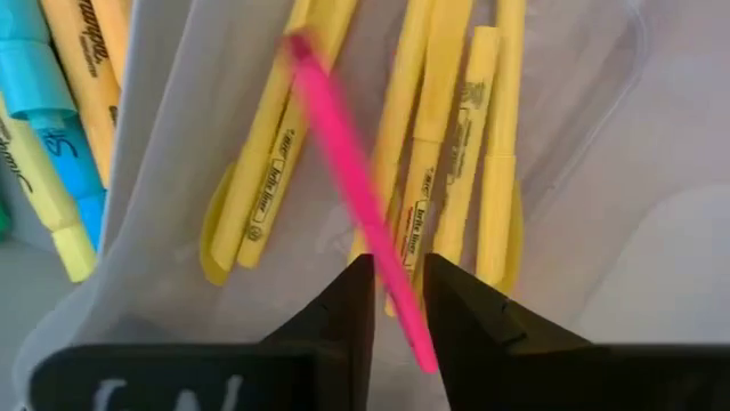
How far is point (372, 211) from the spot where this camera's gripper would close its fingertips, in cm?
3.1

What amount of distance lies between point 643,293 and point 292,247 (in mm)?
159

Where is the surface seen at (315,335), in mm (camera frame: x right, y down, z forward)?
(-9, 21, 61)

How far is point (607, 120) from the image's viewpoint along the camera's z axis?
144 millimetres

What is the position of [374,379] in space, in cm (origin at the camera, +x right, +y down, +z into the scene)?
(0.3, 8.6, 18.6)

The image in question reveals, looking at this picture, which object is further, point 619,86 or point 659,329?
point 659,329

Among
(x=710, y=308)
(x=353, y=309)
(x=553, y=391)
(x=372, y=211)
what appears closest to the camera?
(x=553, y=391)

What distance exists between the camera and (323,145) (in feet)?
0.50

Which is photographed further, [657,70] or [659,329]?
[659,329]

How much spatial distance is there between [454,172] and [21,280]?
7.38 inches

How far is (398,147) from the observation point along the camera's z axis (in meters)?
0.14

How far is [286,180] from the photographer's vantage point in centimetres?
15.4

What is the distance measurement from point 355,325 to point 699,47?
16.3cm

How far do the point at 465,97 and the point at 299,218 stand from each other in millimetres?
85

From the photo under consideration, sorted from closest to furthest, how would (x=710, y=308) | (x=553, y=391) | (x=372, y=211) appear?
1. (x=553, y=391)
2. (x=372, y=211)
3. (x=710, y=308)

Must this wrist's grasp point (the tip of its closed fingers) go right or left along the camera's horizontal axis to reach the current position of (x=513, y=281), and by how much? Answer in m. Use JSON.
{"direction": "right", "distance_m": 0.051}

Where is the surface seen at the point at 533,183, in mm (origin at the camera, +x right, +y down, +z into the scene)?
(69, -11, 153)

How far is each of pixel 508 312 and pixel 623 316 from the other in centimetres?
13.7

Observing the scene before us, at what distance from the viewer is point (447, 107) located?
13.6 centimetres

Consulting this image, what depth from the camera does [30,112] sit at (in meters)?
0.13

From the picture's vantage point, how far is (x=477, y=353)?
2.68 inches

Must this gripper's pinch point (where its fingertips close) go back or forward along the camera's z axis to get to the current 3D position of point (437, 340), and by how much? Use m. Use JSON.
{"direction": "back", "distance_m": 0.018}

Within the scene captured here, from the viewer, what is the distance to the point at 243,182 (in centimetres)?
15.1

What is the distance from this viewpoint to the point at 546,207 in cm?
15.6

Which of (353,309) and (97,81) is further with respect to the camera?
(97,81)

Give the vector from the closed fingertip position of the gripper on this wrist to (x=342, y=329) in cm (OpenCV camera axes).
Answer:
(-1.4, 0.1, -4.7)

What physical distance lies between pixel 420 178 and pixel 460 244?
0.03m
